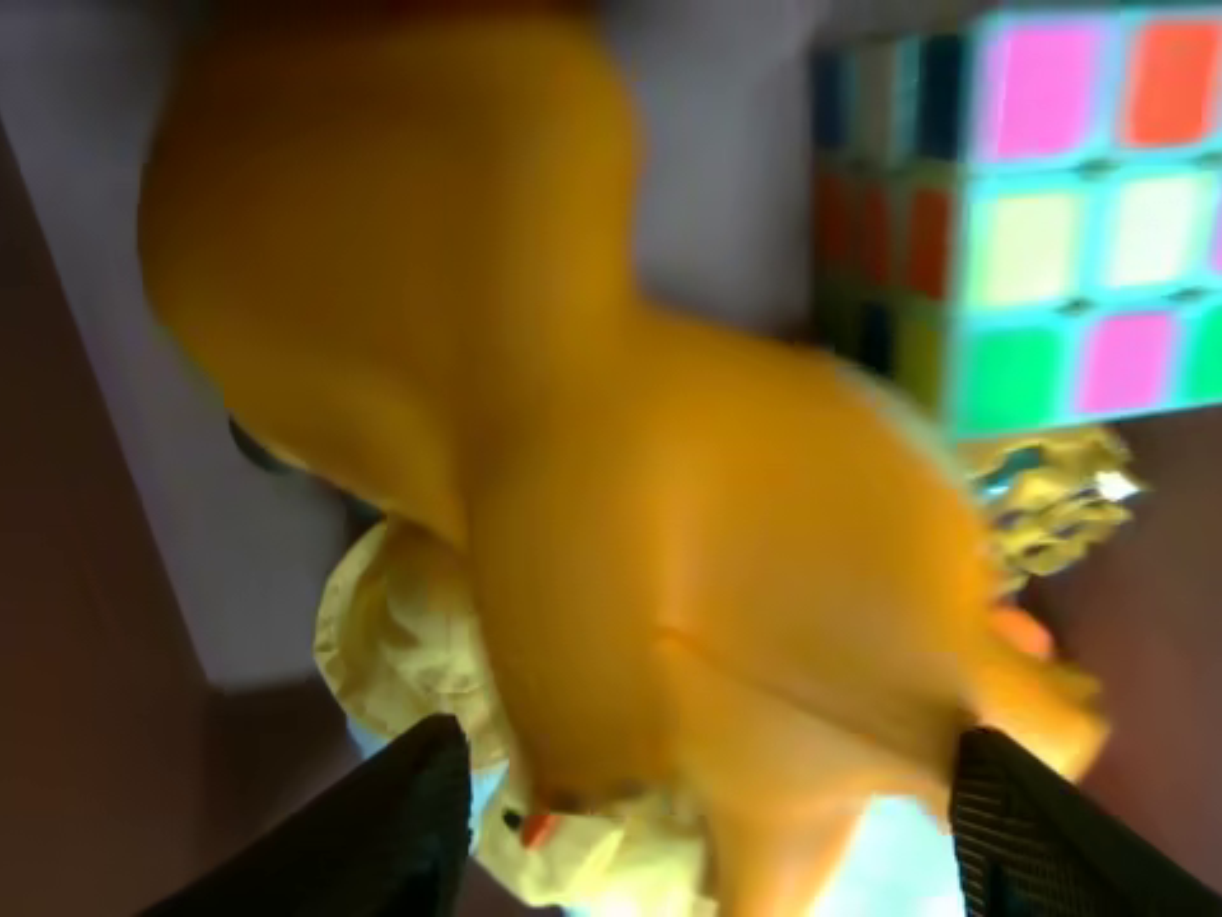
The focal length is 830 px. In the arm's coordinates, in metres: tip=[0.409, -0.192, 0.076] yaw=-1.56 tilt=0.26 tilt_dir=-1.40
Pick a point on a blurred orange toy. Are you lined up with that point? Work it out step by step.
Blurred orange toy: pixel (663, 510)
Where the gripper would land: (706, 753)
Gap right in the image ≈ -0.003 m
Gap up in the image ≈ 0.029 m
Image right, in the arm's axes = (cos(yaw), sin(yaw)) = (cos(-1.56), sin(-1.56)) = (0.011, -1.000)
Image up, in the arm's axes = (-sin(yaw), cos(yaw)) = (1.000, 0.011)
Move = gap right × image right + gap up × image up = -0.003 × (0.011, -1.000) + 0.029 × (1.000, 0.011) = (0.029, 0.003) m
New position = tip + move = (0.409, -0.192) + (0.029, 0.003) = (0.438, -0.189) m
Distance to move = √(0.029² + 0.003²) = 0.029 m
Lined up (within 0.02 m)? 0.029 ≥ 0.02, so no
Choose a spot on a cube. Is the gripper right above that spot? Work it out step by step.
Cube: pixel (1121, 205)
Where the gripper would land: (706, 753)
Gap right in the image ≈ 0.062 m
Gap up in the image ≈ 0.057 m
Image right, in the arm's axes = (cos(yaw), sin(yaw)) = (cos(-1.56), sin(-1.56)) = (0.011, -1.000)
Image up, in the arm's axes = (-sin(yaw), cos(yaw)) = (1.000, 0.011)
Move = gap right × image right + gap up × image up = 0.062 × (0.011, -1.000) + 0.057 × (1.000, 0.011) = (0.058, -0.061) m
New position = tip + move = (0.409, -0.192) + (0.058, -0.061) = (0.467, -0.253) m
Distance to move = √(0.058² + (-0.061)²) = 0.084 m
Lined up (within 0.02 m)? 0.084 ≥ 0.02, so no
